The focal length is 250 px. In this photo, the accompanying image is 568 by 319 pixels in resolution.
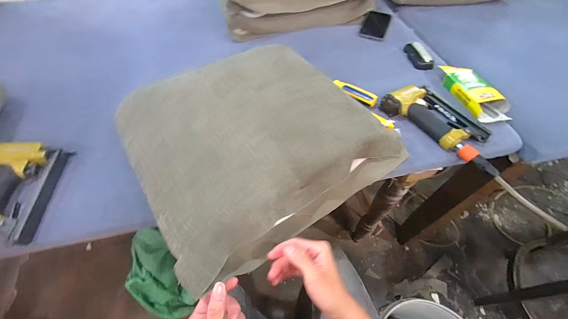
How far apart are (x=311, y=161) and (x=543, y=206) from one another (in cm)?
181.1

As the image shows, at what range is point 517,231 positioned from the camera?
1256 millimetres

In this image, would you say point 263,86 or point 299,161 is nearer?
point 299,161

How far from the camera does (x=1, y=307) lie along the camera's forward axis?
1.086 metres

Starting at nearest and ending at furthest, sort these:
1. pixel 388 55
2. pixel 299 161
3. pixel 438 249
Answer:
pixel 299 161
pixel 388 55
pixel 438 249

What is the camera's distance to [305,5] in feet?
2.455

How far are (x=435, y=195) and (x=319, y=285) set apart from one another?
2.504 feet

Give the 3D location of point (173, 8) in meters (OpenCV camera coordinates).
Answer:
(-0.419, -0.576, 0.939)

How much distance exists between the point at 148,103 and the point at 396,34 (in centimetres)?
77.5

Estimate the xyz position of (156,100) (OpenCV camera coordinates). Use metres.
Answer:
(-0.259, -0.119, 0.503)

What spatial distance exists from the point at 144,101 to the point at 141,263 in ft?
1.156

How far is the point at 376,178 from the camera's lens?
0.493m

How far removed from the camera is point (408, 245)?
1.208 meters

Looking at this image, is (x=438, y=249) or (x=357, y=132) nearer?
(x=357, y=132)

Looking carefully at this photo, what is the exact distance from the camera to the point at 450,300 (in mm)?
1089

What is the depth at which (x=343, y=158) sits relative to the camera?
44.0 cm

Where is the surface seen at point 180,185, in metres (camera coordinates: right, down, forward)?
(-0.163, 0.042, 0.391)

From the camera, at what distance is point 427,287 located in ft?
3.626

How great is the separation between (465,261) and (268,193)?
1228 mm

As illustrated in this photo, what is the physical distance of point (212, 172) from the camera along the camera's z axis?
0.408 meters

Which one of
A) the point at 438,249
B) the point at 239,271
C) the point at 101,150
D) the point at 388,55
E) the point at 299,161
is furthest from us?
the point at 438,249

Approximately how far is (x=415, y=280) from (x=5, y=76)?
1.583 m
